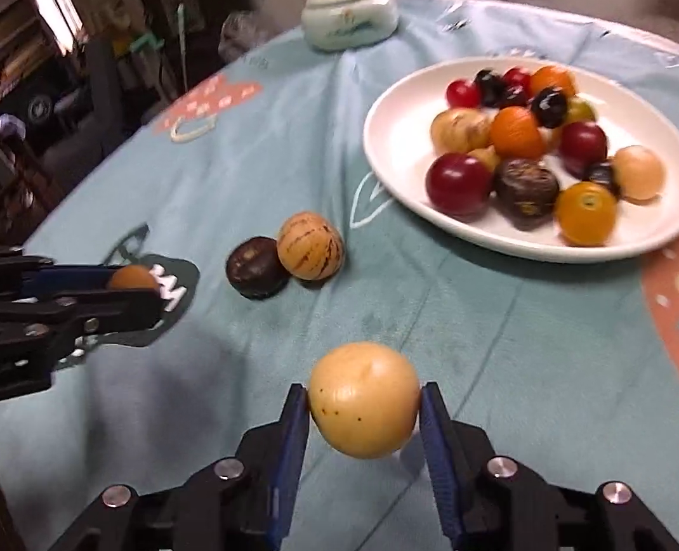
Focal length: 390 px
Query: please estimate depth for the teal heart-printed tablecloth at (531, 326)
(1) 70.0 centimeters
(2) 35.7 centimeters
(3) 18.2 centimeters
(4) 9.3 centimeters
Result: 3
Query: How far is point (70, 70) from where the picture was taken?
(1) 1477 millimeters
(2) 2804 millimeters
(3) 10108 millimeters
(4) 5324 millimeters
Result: 2
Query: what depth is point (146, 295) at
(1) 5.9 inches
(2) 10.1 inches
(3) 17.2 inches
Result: 1
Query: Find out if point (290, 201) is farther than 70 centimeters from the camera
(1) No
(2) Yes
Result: 1
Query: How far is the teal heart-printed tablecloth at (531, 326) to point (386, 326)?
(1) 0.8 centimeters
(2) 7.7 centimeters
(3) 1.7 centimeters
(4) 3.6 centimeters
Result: 2
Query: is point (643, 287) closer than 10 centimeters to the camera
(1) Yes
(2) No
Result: 2
